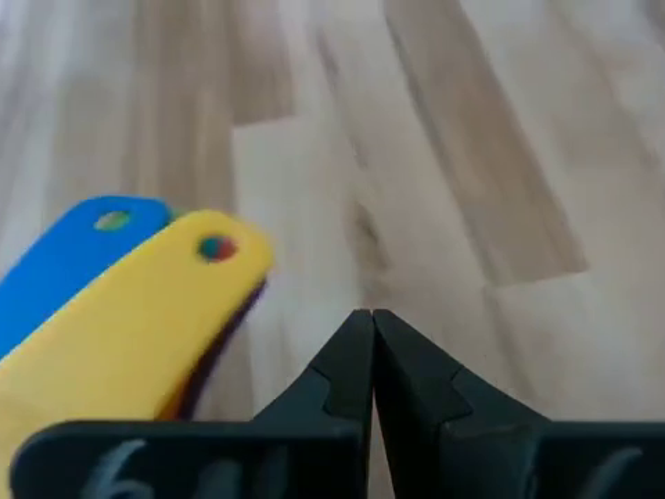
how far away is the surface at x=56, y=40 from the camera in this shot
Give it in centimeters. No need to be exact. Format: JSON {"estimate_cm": 25}
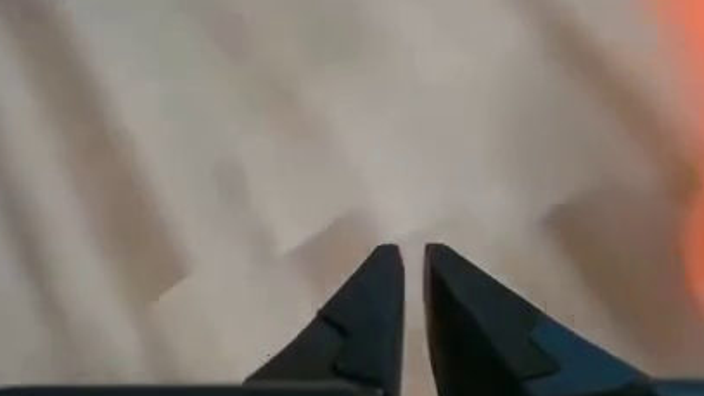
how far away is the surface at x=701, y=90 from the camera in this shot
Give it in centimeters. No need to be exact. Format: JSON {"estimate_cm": 19}
